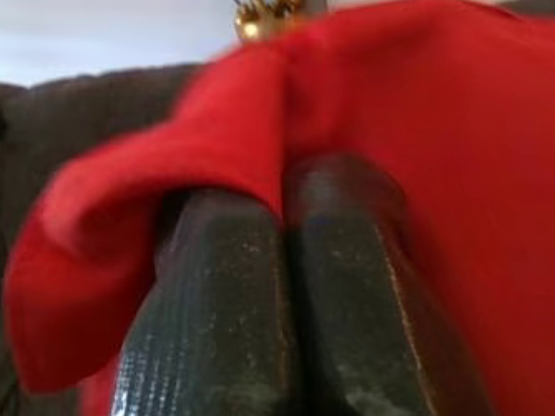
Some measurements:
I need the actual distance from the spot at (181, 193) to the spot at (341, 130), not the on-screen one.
My estimate is 4 centimeters.

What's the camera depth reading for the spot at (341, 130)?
The spot at (341, 130) sits about 11 centimeters away.

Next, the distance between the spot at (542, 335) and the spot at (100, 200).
Looks like 6 centimeters.

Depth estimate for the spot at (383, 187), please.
Maybe 9 centimeters.

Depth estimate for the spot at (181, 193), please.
The camera is 8 centimeters from the spot at (181, 193).

